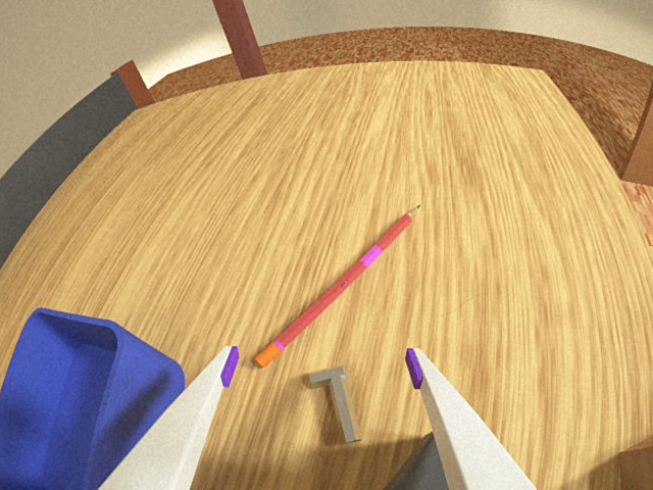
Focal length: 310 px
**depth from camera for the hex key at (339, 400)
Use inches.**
about 5.4in

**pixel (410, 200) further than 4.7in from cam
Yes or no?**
yes

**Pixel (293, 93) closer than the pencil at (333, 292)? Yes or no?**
no

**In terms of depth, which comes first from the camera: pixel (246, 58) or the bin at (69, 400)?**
the bin at (69, 400)

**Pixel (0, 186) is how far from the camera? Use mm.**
about 317mm

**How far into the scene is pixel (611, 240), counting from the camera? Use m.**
about 0.158m

